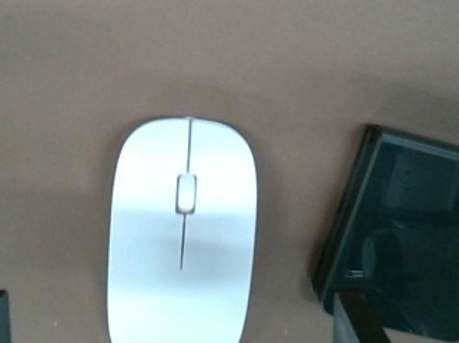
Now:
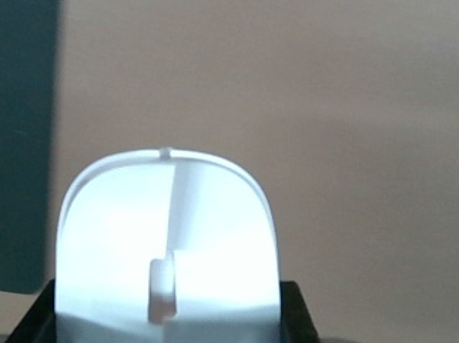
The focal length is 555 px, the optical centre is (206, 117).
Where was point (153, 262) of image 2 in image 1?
out of view
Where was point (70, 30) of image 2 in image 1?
out of view
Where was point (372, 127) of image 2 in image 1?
out of view
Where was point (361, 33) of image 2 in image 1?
out of view
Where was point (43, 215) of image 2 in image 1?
out of view
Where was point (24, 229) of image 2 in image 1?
out of view
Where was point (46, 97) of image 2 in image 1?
out of view
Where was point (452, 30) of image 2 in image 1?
out of view
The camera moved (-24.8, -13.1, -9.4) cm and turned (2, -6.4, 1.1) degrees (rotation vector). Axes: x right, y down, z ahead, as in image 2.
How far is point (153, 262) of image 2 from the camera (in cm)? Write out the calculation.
Same point in image 1: out of view, so can't triangulate
Estimated depth ≈ 12.8 cm
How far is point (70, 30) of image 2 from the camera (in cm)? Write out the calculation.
Same point in image 1: out of view, so can't triangulate
Estimated depth ≈ 30.3 cm
